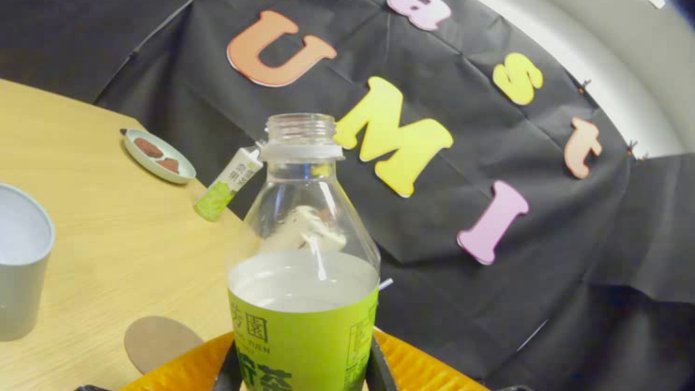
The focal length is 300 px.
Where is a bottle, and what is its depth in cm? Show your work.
Pixel: (305, 253)
Edge pixels: (227, 277), (377, 289)
Size in pixels = √((377 − 227)² + (289 − 277)²) = 150 px
Physical size ≈ 5.6 cm
Depth = focal length × physical size ÷ size in pixels = 300 × 5.6 ÷ 150 = 11.2 cm
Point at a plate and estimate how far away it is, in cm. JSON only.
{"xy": [184, 175], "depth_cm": 66.7}
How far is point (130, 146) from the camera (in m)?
0.598
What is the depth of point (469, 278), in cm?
78.2
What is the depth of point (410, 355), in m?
0.113
